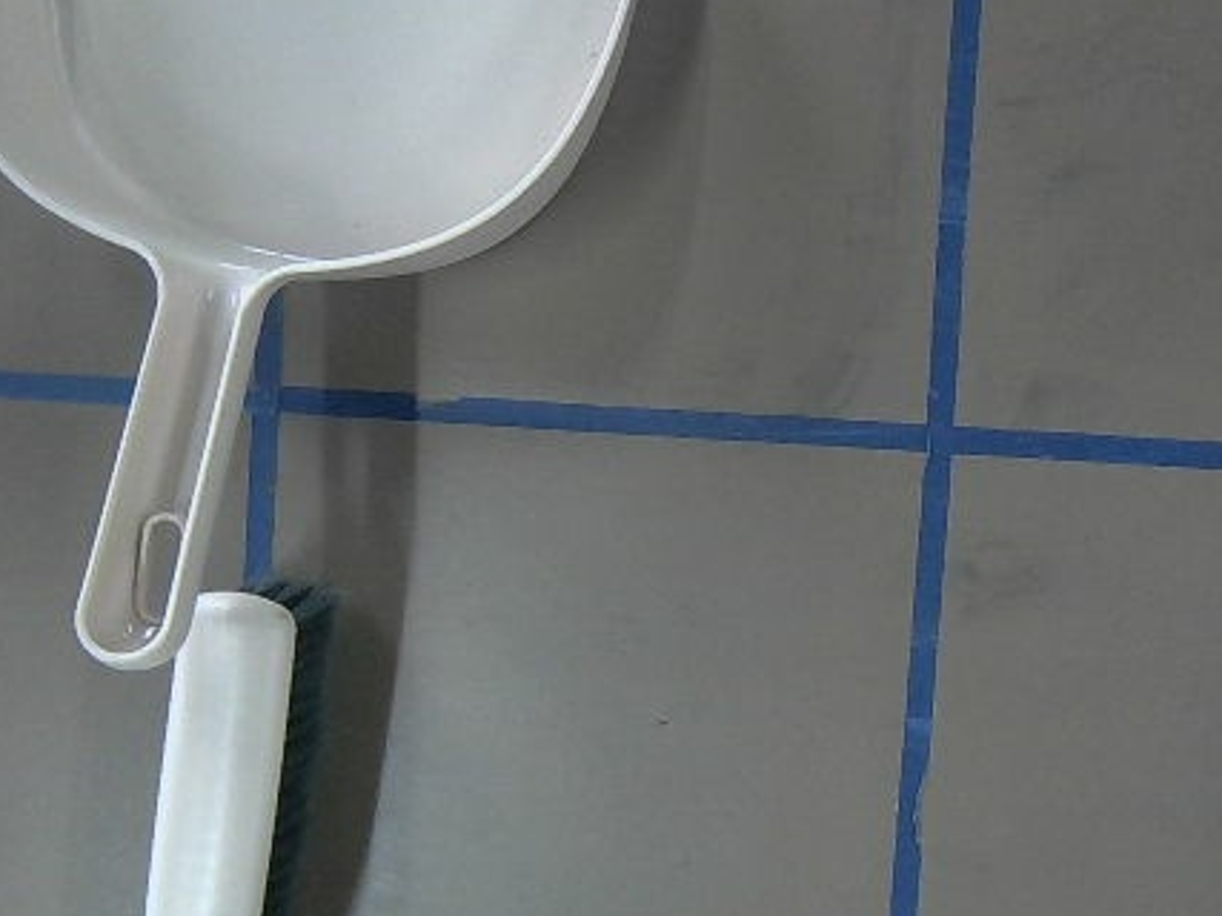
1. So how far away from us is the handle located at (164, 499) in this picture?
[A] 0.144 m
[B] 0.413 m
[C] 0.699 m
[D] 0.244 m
[B]
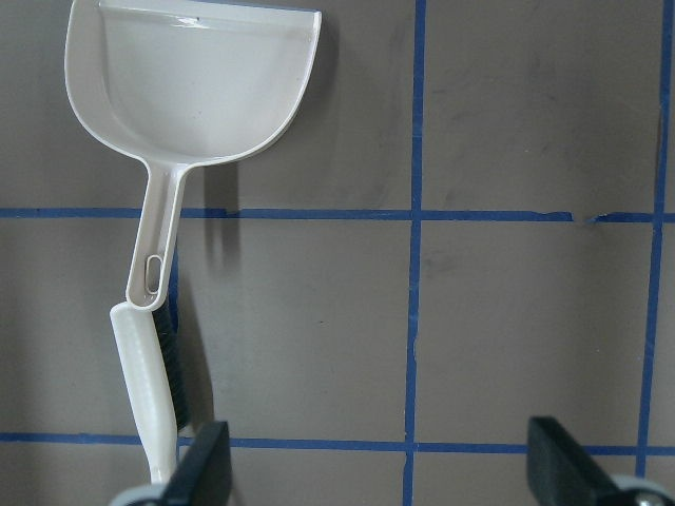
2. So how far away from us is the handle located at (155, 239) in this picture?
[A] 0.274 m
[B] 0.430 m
[B]
